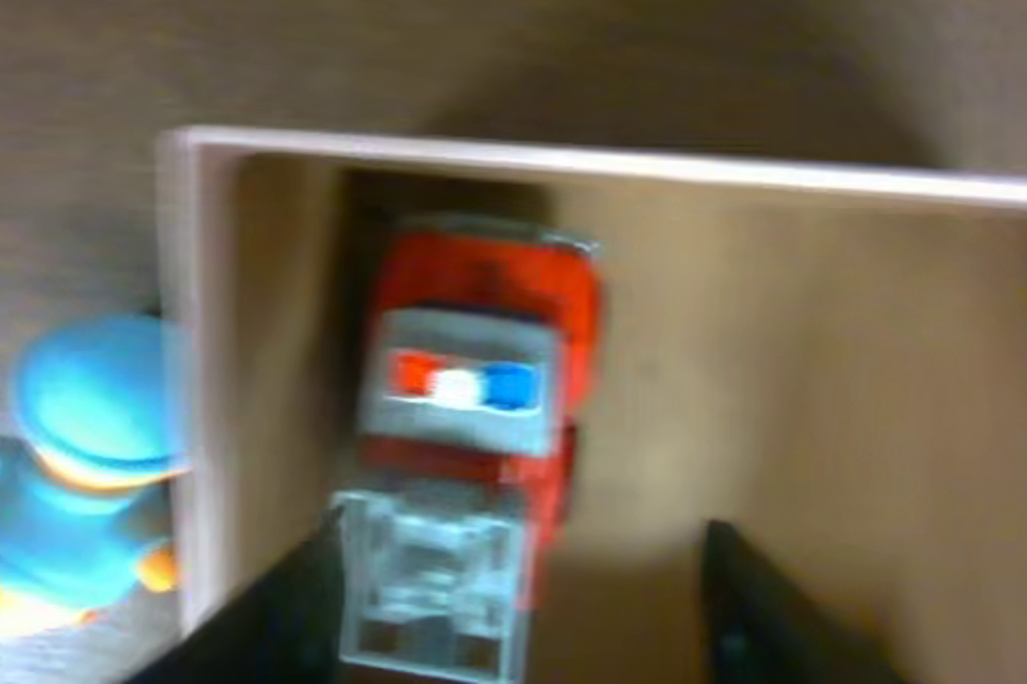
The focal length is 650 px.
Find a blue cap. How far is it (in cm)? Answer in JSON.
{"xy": [88, 379], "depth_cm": 16.9}
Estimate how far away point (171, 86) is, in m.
0.20
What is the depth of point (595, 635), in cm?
22.3
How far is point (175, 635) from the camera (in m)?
0.23
